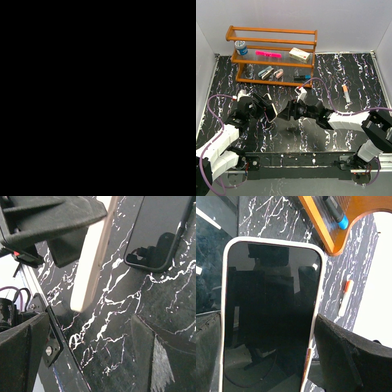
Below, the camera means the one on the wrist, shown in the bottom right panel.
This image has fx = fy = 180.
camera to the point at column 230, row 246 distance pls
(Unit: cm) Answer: 12
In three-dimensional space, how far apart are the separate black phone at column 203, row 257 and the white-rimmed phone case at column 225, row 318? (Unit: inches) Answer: 3
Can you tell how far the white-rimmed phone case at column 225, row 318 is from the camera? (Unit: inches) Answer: 5
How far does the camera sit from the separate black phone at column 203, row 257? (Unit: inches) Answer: 7
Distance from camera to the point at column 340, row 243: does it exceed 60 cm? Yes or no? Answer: No
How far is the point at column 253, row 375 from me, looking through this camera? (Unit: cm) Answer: 14
